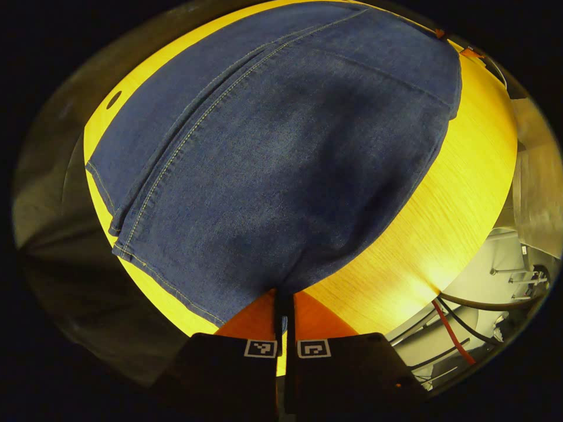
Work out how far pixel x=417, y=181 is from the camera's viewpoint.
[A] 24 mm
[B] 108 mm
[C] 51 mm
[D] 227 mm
B
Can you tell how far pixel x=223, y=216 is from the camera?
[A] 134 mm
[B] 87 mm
A
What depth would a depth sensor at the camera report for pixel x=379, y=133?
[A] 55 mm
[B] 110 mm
B
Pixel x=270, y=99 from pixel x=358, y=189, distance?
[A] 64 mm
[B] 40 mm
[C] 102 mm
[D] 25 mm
C
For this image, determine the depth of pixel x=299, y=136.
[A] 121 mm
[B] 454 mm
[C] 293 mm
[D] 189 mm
A
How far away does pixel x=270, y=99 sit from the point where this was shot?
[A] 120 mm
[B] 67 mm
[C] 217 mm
A
